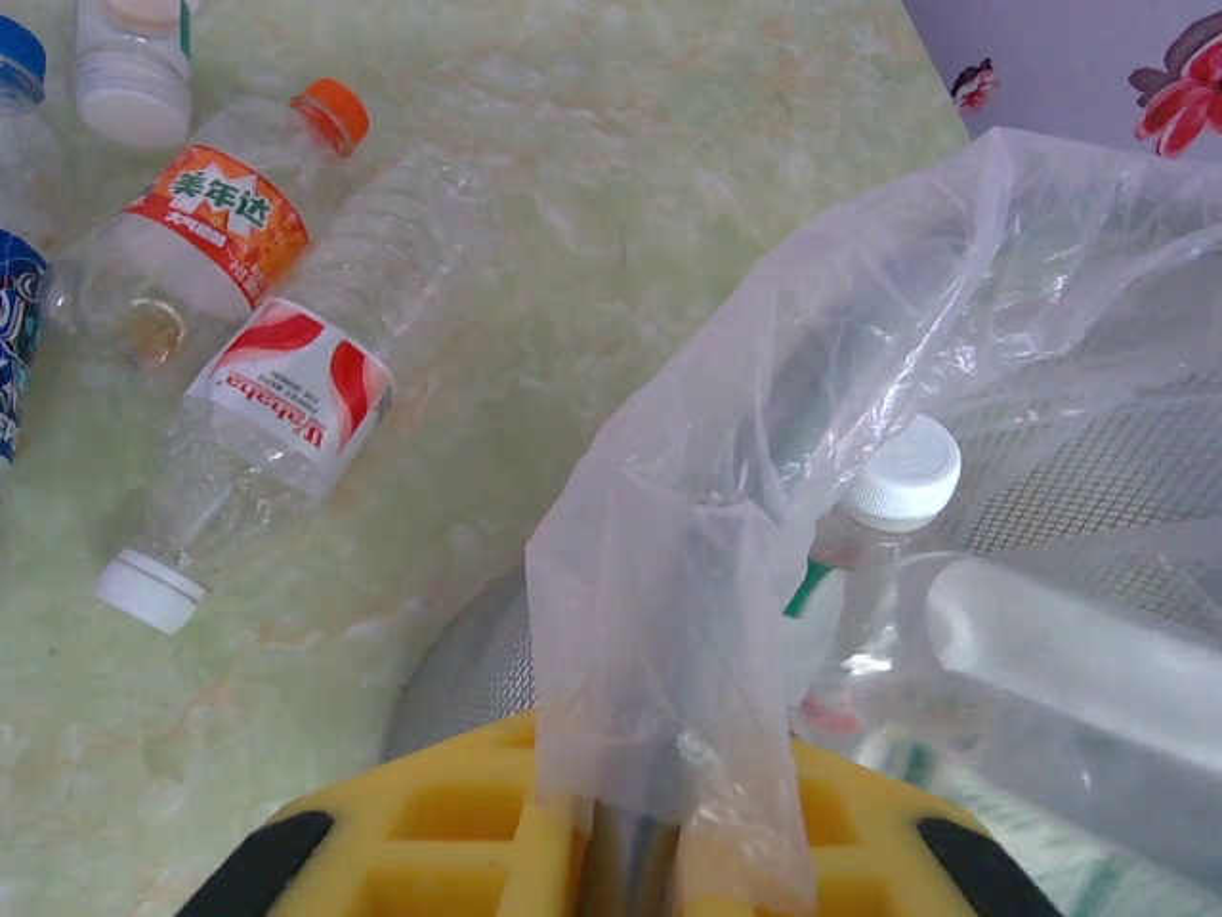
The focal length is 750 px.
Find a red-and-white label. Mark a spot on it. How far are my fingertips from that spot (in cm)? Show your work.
Where the fingertips would meet: at (619, 692), depth ≈ 9.5 cm
Red-and-white label: at (291, 373), depth ≈ 27.4 cm
Ahead = object depth − fingertip depth = 27.4 − 9.5 = 17.9 cm
Right of the fingertips ≈ -11.8 cm
Down from the fingertips ≈ -6.1 cm
Distance = √(ahead² + right² + down²) = √(17.9² + (-11.8)² + (-6.1)²) = 22.3 cm
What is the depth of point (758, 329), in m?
0.090
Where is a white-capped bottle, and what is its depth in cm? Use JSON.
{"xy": [281, 409], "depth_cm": 26.9}
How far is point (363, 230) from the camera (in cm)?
30.6
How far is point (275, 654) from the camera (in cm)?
30.4
